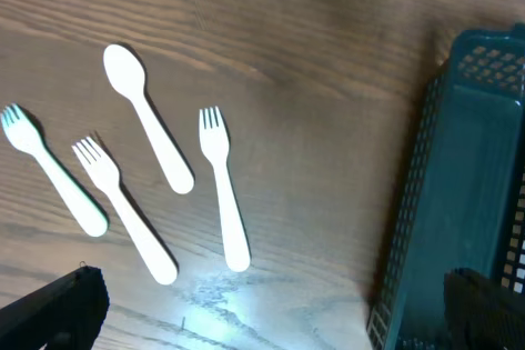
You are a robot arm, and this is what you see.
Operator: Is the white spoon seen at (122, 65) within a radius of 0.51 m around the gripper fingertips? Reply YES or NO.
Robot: YES
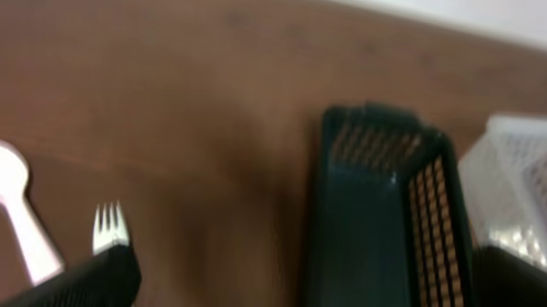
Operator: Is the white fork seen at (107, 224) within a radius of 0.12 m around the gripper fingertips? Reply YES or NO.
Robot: NO
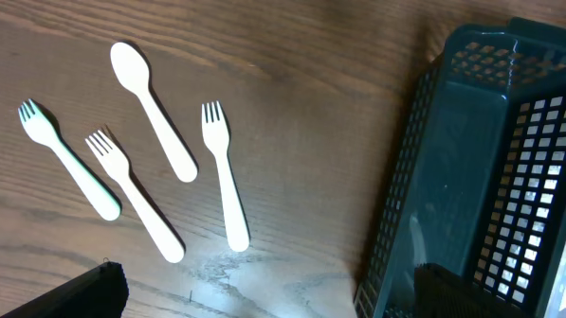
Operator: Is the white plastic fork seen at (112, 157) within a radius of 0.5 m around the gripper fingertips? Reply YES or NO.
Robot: YES
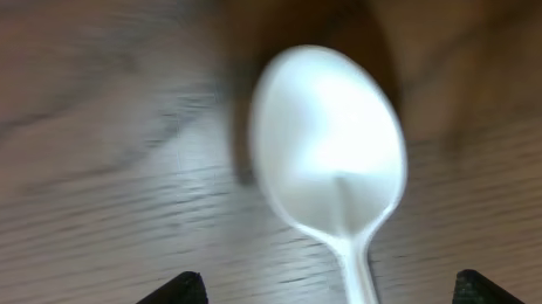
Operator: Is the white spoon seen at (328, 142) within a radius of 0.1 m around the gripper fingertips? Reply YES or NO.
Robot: YES
